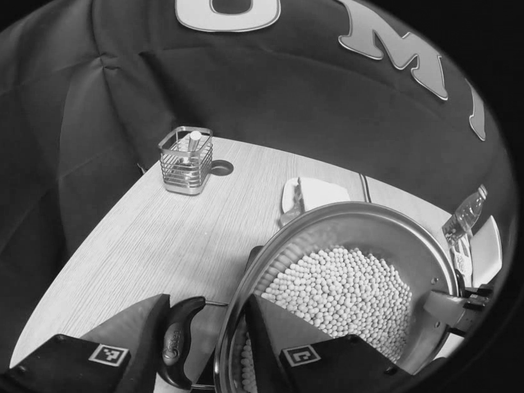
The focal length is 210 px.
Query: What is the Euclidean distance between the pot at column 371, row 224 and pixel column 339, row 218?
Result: 0.051 m
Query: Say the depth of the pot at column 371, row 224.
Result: 0.217 m
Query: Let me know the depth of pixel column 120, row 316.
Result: 0.073 m
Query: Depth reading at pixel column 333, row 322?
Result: 0.160 m
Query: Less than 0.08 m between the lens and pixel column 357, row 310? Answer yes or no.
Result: no
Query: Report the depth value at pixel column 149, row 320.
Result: 0.077 m
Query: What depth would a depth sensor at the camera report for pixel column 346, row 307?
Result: 0.173 m
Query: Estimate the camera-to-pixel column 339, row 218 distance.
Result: 0.206 m
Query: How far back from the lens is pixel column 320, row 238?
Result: 0.210 m
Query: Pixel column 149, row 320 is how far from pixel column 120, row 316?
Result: 0.018 m
